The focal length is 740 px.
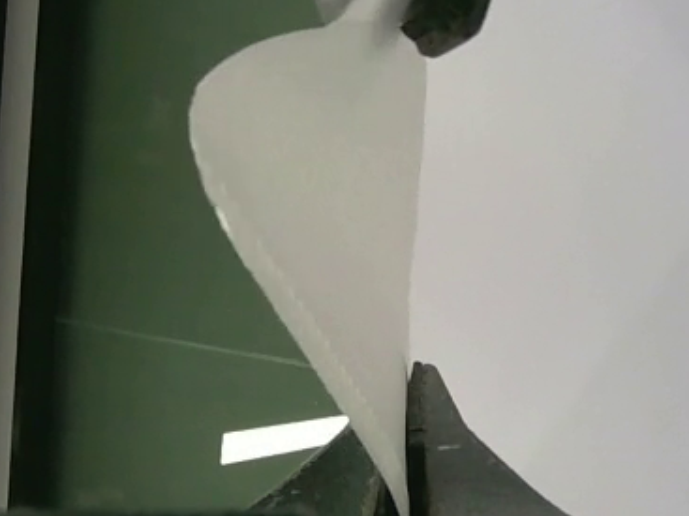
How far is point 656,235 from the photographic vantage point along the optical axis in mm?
597

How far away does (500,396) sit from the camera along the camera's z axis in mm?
673

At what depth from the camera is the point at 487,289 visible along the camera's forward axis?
0.68 meters

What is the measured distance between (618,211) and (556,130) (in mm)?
91

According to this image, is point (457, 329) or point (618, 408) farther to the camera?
point (457, 329)

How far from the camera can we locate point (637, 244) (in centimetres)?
60.3

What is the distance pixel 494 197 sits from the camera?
672 millimetres

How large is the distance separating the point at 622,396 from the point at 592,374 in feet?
0.10

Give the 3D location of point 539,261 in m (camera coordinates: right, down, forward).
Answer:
(0.176, 0.003, 0.650)

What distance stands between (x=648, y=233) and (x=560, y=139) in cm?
11.3

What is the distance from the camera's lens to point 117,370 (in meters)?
1.58

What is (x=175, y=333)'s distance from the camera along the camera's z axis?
1.48 meters

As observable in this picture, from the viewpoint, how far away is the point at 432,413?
0.11m

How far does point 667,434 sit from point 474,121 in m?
0.33

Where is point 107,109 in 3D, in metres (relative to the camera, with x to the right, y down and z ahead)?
(-0.485, -0.306, 1.586)

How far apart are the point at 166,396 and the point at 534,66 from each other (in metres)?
1.09

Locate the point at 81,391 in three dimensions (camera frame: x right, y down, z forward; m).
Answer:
(-0.570, 0.293, 1.658)

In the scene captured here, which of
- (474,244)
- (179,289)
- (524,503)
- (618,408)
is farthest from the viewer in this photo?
(179,289)

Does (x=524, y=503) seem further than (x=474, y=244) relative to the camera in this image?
No

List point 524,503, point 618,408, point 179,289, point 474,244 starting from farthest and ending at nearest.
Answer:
point 179,289, point 474,244, point 618,408, point 524,503

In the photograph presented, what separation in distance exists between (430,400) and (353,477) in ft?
0.11

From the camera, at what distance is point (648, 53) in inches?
23.59

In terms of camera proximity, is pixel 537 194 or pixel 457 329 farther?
pixel 457 329
